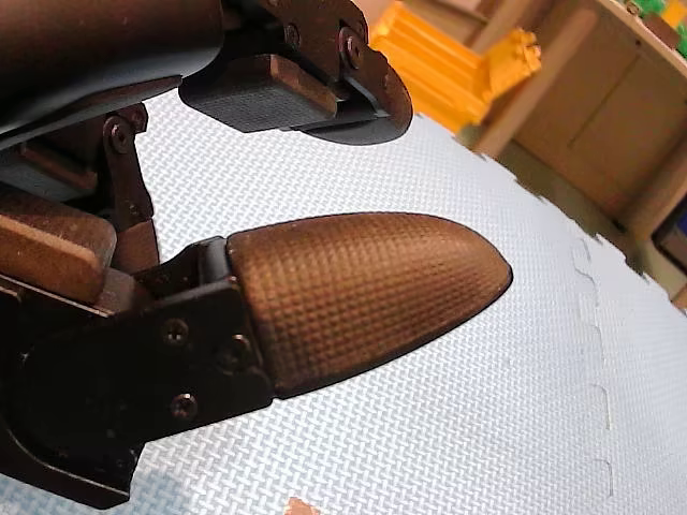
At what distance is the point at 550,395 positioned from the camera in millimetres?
384

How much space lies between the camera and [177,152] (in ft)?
1.195

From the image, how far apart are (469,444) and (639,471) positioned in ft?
0.463

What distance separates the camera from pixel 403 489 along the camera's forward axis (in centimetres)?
28.5

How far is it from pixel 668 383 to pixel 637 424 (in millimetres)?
92

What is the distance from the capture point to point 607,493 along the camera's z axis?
0.346 m

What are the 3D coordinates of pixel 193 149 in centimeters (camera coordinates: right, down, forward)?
(-5.1, -7.6, 37.4)

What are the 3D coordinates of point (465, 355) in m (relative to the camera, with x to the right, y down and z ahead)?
(0.090, 0.032, 0.368)

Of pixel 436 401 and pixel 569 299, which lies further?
pixel 569 299

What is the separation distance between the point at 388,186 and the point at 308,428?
21.8cm

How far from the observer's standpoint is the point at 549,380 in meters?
0.393

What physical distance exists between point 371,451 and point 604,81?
2.237m

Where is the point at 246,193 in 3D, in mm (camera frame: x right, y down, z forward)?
(-23, -51, 368)

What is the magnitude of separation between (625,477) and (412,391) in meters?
0.154

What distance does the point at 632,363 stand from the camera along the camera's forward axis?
0.465m

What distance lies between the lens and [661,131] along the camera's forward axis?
2.156 meters

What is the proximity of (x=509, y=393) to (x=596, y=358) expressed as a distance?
0.115 meters

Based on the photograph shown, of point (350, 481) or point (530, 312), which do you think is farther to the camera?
point (530, 312)

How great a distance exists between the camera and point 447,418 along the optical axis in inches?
12.90

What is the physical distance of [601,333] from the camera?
1.539ft
